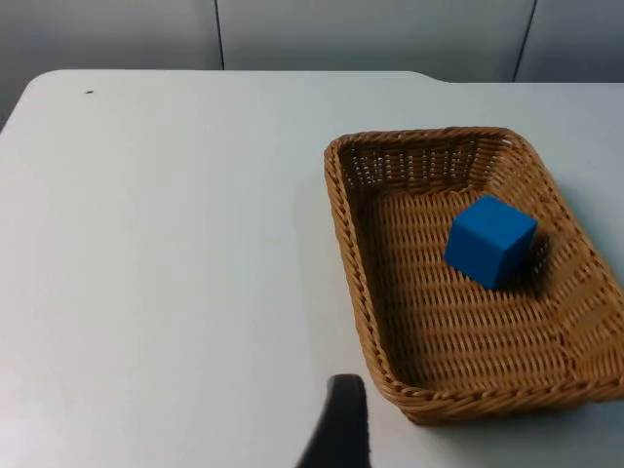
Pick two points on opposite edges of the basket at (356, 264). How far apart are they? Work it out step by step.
True size ≈ 19.7 cm
Edges: (349, 285), (594, 250)
Size in the image = sqrt((594 - 349)^2 + (285 - 250)^2) = 247 px
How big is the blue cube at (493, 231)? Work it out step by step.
True size ≈ 7.2 cm
Edges: (469, 278), (509, 204)
Size in the image = sqrt((509 - 469)^2 + (278 - 204)^2) = 84 px
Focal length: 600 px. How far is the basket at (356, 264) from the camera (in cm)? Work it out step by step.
Depth = focal length * true size / size in the image = 600 * 19.7 / 247 = 47.9 cm
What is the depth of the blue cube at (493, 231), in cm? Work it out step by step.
Depth = focal length * true size / size in the image = 600 * 7.2 / 84 = 51.4 cm
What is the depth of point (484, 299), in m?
0.52
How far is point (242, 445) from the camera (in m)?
0.43
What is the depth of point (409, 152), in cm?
59.6
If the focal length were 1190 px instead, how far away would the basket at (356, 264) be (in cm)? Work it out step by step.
Depth = focal length * true size / size in the image = 1190 * 19.7 / 247 = 94.9 cm
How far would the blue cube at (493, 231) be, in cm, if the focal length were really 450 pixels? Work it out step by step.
Depth = focal length * true size / size in the image = 450 * 7.2 / 84 = 38.6 cm
